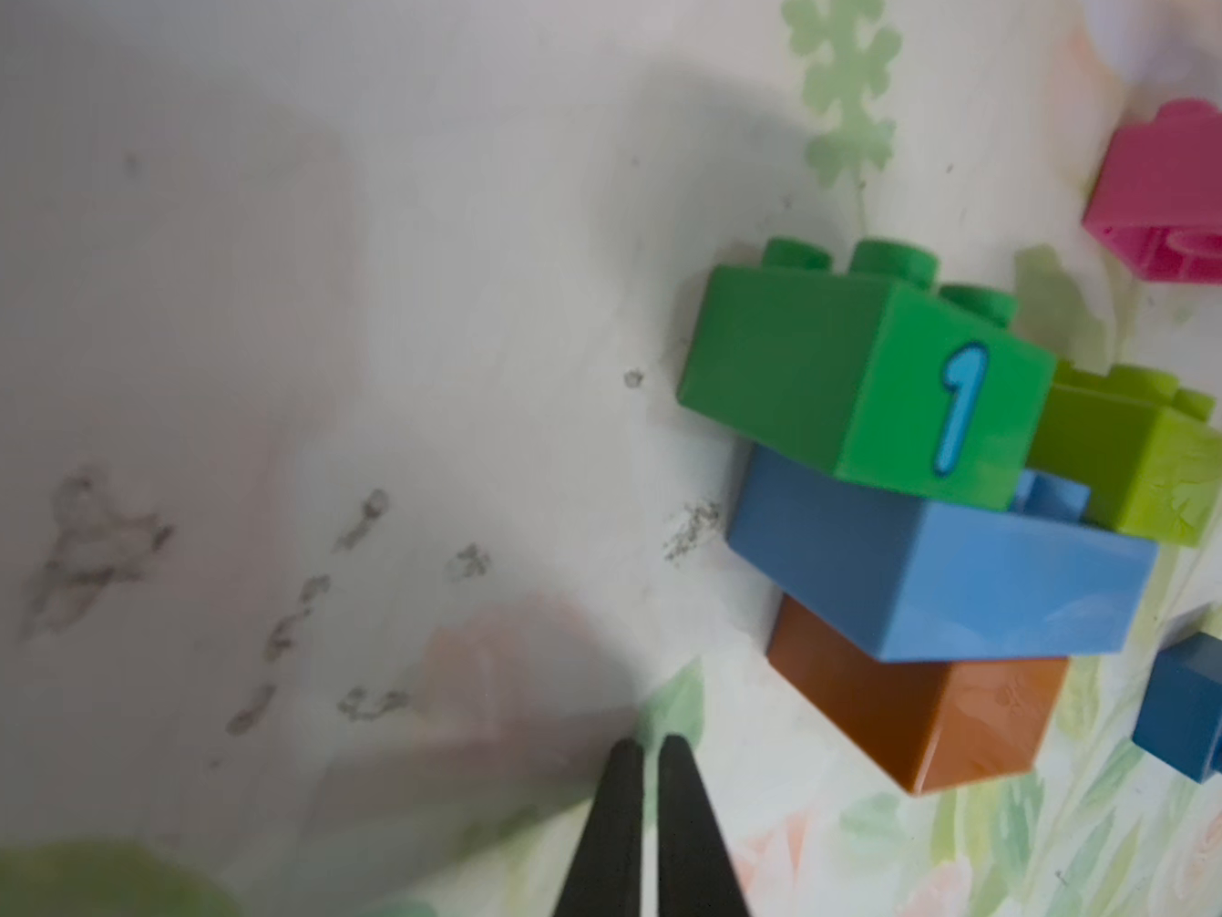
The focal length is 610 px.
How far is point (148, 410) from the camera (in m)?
0.06
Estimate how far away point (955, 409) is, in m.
0.07
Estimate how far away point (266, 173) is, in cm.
6.0
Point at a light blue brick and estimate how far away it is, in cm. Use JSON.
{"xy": [933, 581], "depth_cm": 7.6}
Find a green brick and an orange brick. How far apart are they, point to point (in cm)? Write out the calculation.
Green brick: at (817, 361), depth ≈ 6.9 cm
Orange brick: at (945, 722), depth ≈ 8.6 cm
Difference in the image plane ≈ 5.1 cm
Depth difference = 8.6 − 6.9 = 1.7 cm
Straight-line distance = √(difference in the image plane² + depth difference²) = √(5.1² + 1.7²) = 5.4 cm
